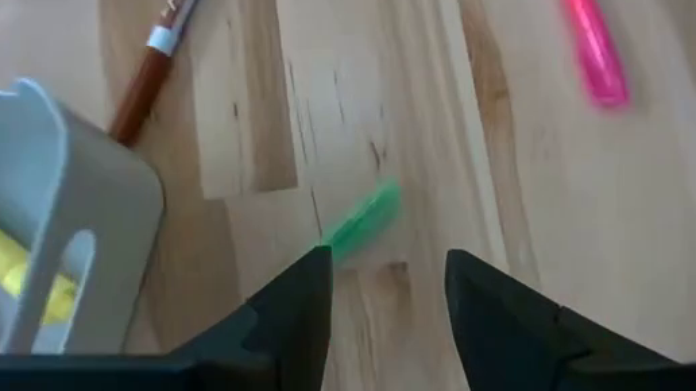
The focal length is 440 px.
Is the surface at 178,34 nearer to the camera than the surface at 521,382, or the other way round?
It looks like the surface at 521,382 is nearer.

Need to know the nearer one: the surface at 568,353 or the surface at 2,301.
The surface at 568,353, by the look of it.

How far back from the lens is the surface at 642,299? Use mm.
It's 186 mm away.

Camera distance of the surface at 189,155? Use mm.
204 mm or so.

Work out how far the surface at 521,382 is from the surface at 568,353. Use mm.
Roughly 13 mm in a straight line.

How far back from the lens is the surface at 503,194? Use mm.
Approximately 195 mm.

